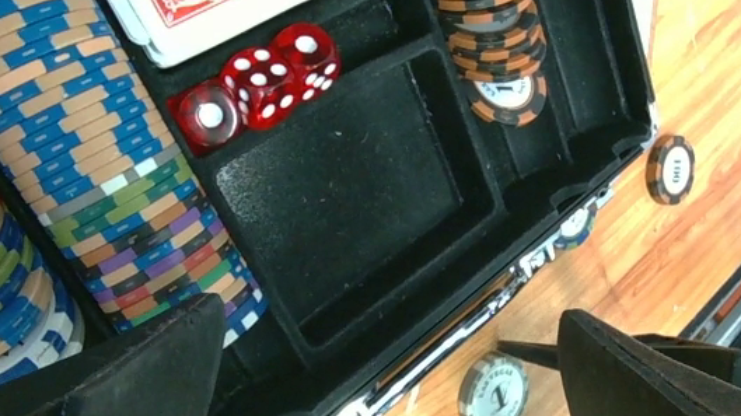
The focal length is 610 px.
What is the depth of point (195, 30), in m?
0.166
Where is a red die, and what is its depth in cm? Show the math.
Position in the image: (304, 45)
Opposite edges: (292, 26), (327, 88)
Apparent size = √((327 − 292)² + (88 − 26)²) = 71 px
True size ≈ 2.2 cm
Depth = focal length × true size ÷ apparent size = 610 × 2.2 ÷ 71 = 18.9 cm
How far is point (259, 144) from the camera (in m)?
0.203
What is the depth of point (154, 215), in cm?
14.9
